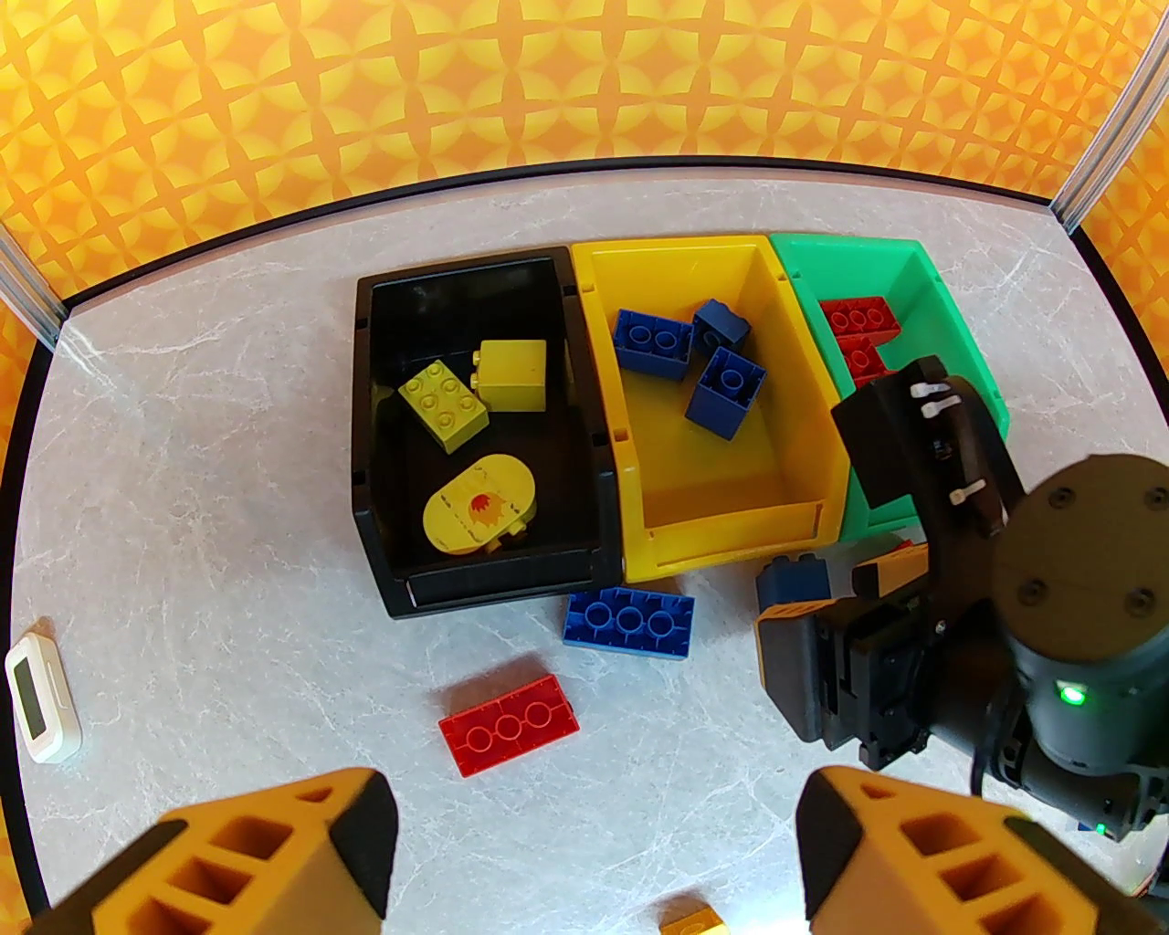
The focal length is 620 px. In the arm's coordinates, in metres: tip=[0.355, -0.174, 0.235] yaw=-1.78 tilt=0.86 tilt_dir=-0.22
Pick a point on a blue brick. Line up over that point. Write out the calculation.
Blue brick: at (615, 618)
Going straight down, the gripper lands at: (545, 742)
Offset right in the image ~ 0.036 m
Offset up in the image ~ 0.062 m
Image right, in the arm's axes = (cos(yaw), sin(yaw)) = (cos(-1.78), sin(-1.78)) = (-0.208, -0.978)
Image up, in the arm's axes = (-sin(yaw), cos(yaw)) = (0.978, -0.208)
Move = offset right * image right + offset up * image up = 0.036 * (-0.208, -0.978) + 0.062 * (0.978, -0.208) = (0.053, -0.048) m
Goal = tip + move = (0.355, -0.174) + (0.053, -0.048) = (0.408, -0.222) m
Distance to move = sqrt(0.053**2 + (-0.048)**2) = 0.072 m
Lined up before moving (within 0.02 m)? 0.072 >= 0.02, so no
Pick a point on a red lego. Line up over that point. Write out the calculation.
Red lego: at (533, 716)
Going straight down, the gripper lands at: (545, 742)
Offset right in the image ~ -0.006 m
Offset up in the image ~ 0.013 m
Image right, in the arm's axes = (cos(yaw), sin(yaw)) = (cos(-1.78), sin(-1.78)) = (-0.208, -0.978)
Image up, in the arm's axes = (-sin(yaw), cos(yaw)) = (0.978, -0.208)
Move = offset right * image right + offset up * image up = -0.006 * (-0.208, -0.978) + 0.013 * (0.978, -0.208) = (0.014, 0.003) m
Goal = tip + move = (0.355, -0.174) + (0.014, 0.003) = (0.369, -0.171) m
Distance to move = sqrt(0.014**2 + 0.003**2) = 0.014 m
Lined up before moving (within 0.02 m)? 0.014 < 0.02, so yes
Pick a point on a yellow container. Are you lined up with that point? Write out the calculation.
Yellow container: at (704, 498)
Going straight down, the gripper lands at: (545, 742)
Offset right in the image ~ 0.092 m
Offset up in the image ~ 0.134 m
Image right, in the arm's axes = (cos(yaw), sin(yaw)) = (cos(-1.78), sin(-1.78)) = (-0.208, -0.978)
Image up, in the arm's axes = (-sin(yaw), cos(yaw)) = (0.978, -0.208)
Move = offset right * image right + offset up * image up = 0.092 * (-0.208, -0.978) + 0.134 * (0.978, -0.208) = (0.112, -0.118) m
Goal = tip + move = (0.355, -0.174) + (0.112, -0.118) = (0.467, -0.292) m
Distance to move = sqrt(0.112**2 + (-0.118)**2) = 0.163 m
Lined up (within 0.02 m)? 0.163 >= 0.02, so no
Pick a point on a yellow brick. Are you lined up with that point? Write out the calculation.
Yellow brick: at (436, 394)
Going straight down, the gripper lands at: (545, 742)
Offset right in the image ~ -0.064 m
Offset up in the image ~ 0.192 m
Image right, in the arm's axes = (cos(yaw), sin(yaw)) = (cos(-1.78), sin(-1.78)) = (-0.208, -0.978)
Image up, in the arm's axes = (-sin(yaw), cos(yaw)) = (0.978, -0.208)
Move = offset right * image right + offset up * image up = -0.064 * (-0.208, -0.978) + 0.192 * (0.978, -0.208) = (0.201, 0.023) m
Goal = tip + move = (0.355, -0.174) + (0.201, 0.023) = (0.556, -0.151) m
Distance to move = sqrt(0.201**2 + 0.023**2) = 0.202 m
Lined up (within 0.02 m)? 0.202 >= 0.02, so no
